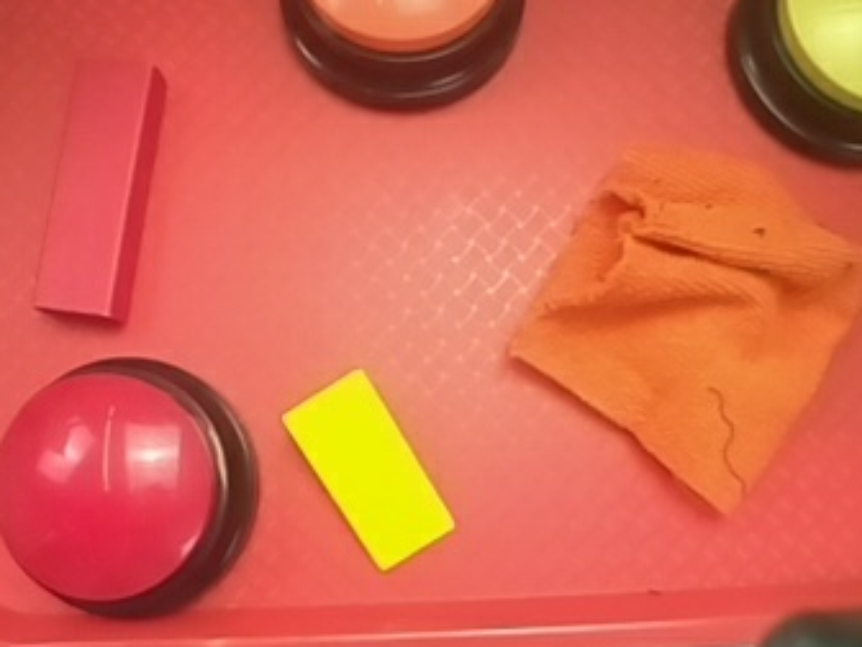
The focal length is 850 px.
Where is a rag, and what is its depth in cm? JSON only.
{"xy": [699, 317], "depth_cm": 28.3}
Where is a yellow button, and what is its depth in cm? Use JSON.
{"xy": [855, 21], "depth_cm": 28.7}
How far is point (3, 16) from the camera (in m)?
0.317
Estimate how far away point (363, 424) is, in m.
0.295
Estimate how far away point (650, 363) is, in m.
0.290
